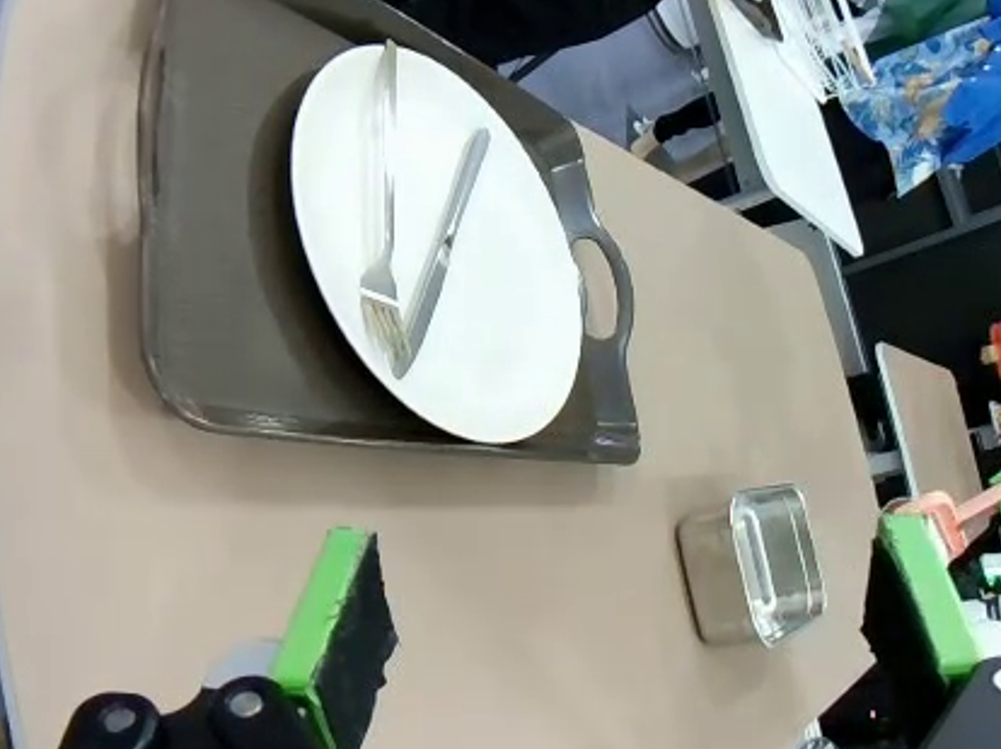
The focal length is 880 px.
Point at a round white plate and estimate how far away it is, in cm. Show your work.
Pixel: (489, 378)
Edges: (341, 57), (529, 433)
Apparent span = sqrt((529 - 341)**2 + (433 - 57)**2) = 420 px
Actual span ~ 24.9 cm
Distance from the camera = focal length * actual span / apparent span = 880 * 24.9 / 420 = 52.2 cm
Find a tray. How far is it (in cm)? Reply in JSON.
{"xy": [247, 358], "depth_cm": 38.5}
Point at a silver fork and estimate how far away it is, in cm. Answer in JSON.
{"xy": [378, 286], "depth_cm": 46.2}
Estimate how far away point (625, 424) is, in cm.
63.5
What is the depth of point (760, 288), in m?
1.070
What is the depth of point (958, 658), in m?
0.107
